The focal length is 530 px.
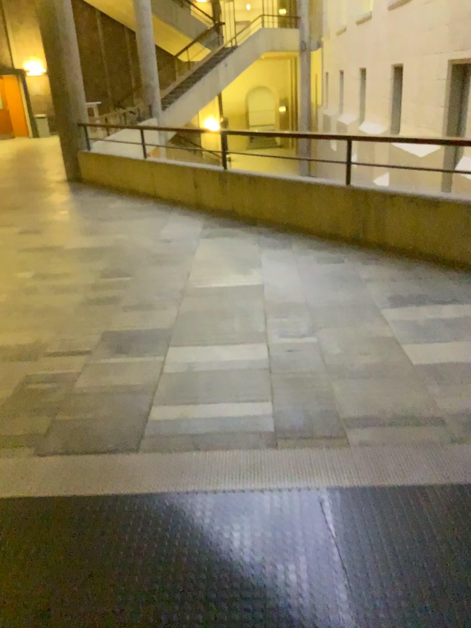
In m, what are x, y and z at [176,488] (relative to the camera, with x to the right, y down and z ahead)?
(-0.22, 0.68, 1.99)

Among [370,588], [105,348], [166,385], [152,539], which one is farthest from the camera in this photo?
[105,348]

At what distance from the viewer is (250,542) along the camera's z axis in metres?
1.72

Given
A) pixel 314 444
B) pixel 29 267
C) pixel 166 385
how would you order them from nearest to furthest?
1. pixel 314 444
2. pixel 166 385
3. pixel 29 267

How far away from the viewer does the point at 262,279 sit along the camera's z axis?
400cm

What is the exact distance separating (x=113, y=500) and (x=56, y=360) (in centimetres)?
128

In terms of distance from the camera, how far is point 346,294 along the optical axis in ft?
12.0

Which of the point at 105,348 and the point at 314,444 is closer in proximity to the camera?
the point at 314,444

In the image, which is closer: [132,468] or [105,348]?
[132,468]

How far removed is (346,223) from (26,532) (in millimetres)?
3837

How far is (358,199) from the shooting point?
4.74 metres

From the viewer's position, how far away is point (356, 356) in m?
2.87

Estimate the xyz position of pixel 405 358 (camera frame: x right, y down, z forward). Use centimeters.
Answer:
(91, 27, 282)

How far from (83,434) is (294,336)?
1344mm

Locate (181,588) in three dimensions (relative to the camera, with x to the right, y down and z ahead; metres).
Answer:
(-0.16, 0.84, 1.57)

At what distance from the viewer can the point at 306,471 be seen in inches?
80.9

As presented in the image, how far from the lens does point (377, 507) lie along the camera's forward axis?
6.03 ft

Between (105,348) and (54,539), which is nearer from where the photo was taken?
(54,539)

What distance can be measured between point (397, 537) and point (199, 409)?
1.08 metres

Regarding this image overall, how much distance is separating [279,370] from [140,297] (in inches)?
57.2

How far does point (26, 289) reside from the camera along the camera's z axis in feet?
13.5

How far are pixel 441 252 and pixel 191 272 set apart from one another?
6.57 ft

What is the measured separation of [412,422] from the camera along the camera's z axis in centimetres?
231
